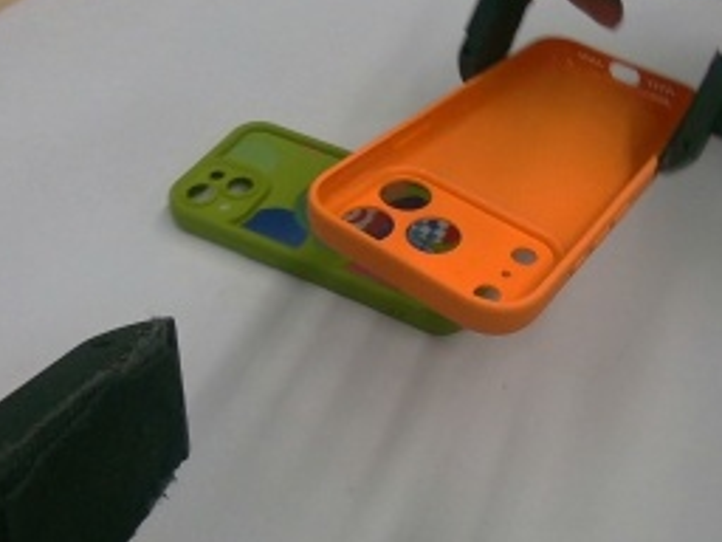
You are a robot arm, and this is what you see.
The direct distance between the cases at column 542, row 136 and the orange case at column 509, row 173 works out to 2.7 cm.
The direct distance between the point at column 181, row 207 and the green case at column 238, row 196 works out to 2.5 cm.
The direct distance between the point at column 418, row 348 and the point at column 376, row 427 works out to 3.9 cm.
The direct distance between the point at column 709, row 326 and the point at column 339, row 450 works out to 17.0 cm.
